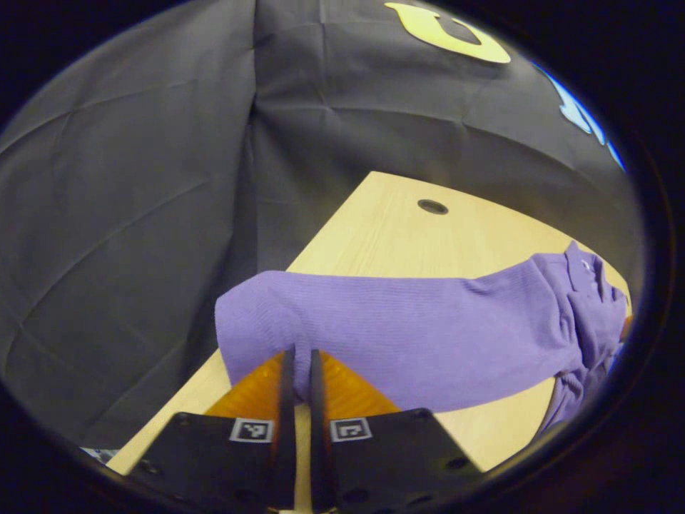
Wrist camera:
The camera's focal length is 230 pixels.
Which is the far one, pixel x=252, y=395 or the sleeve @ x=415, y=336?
the sleeve @ x=415, y=336
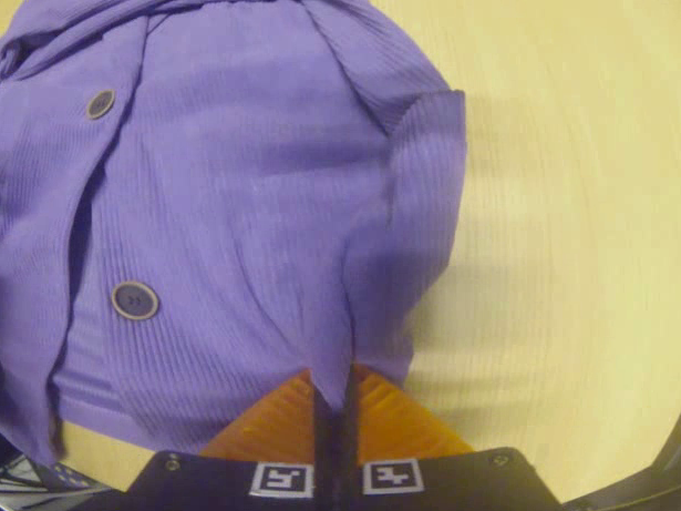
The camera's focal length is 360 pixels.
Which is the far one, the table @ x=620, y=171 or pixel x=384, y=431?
the table @ x=620, y=171
